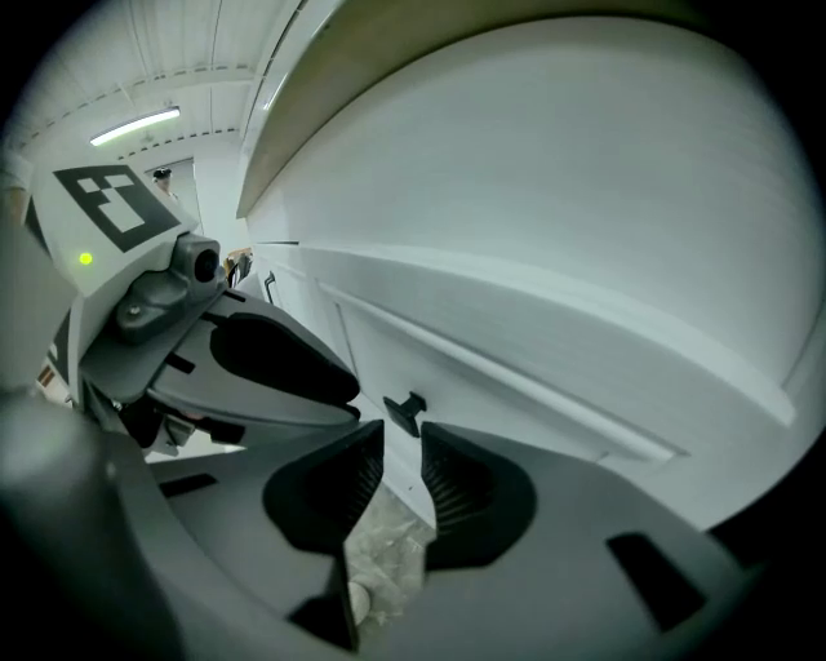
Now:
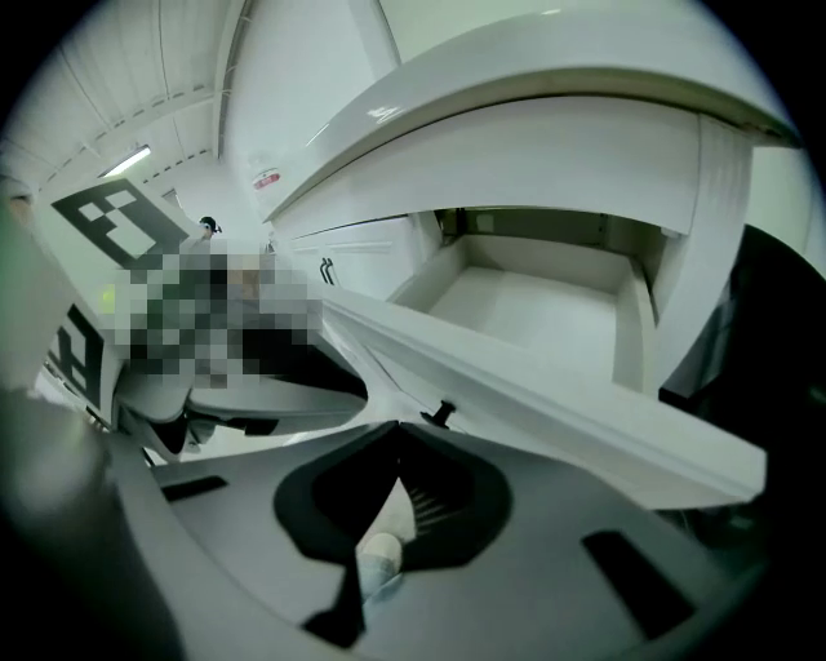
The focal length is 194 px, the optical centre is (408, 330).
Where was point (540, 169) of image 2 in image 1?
[461, 176]
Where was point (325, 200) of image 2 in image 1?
[270, 210]
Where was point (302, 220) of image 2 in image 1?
[260, 225]
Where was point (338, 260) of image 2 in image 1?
[280, 277]
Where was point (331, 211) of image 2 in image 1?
[272, 222]
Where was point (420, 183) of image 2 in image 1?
[320, 204]
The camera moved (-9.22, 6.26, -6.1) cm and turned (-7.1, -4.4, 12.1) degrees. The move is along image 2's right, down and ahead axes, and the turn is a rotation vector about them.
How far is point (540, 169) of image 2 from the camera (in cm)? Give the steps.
Match in image 1: (461, 176)
Lens distortion: too large to triangulate
Depth by eye ≈ 10.8 cm
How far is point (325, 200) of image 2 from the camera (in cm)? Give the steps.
Match in image 1: (270, 210)
Lens distortion: too large to triangulate
Depth by eye ≈ 30.3 cm
